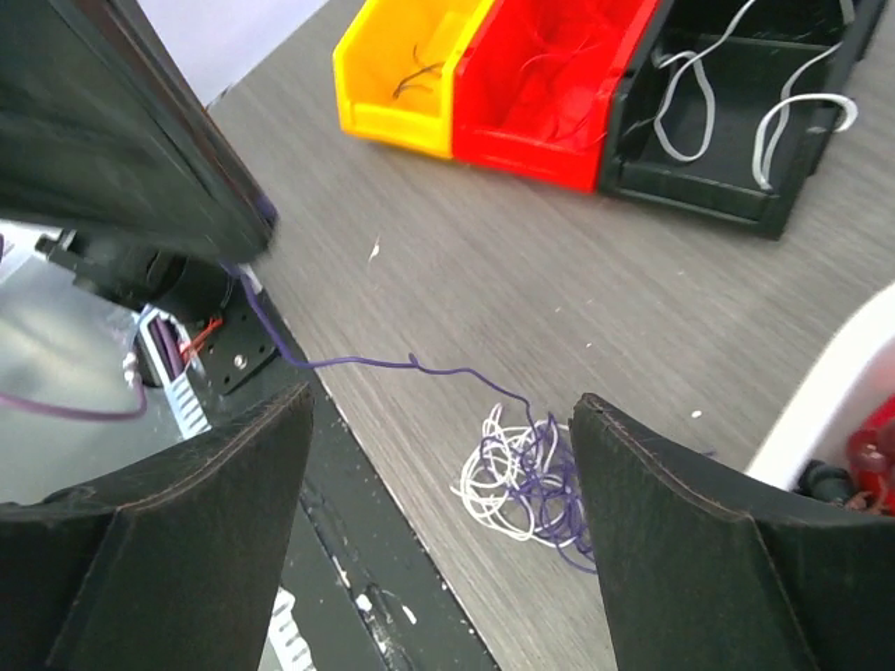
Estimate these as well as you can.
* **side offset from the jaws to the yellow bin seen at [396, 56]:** 48 millimetres left
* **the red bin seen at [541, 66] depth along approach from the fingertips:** 388 millimetres
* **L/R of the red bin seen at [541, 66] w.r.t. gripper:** right
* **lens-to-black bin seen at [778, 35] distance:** 390 millimetres
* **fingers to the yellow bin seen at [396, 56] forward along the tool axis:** 431 millimetres
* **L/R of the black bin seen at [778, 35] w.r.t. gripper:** right
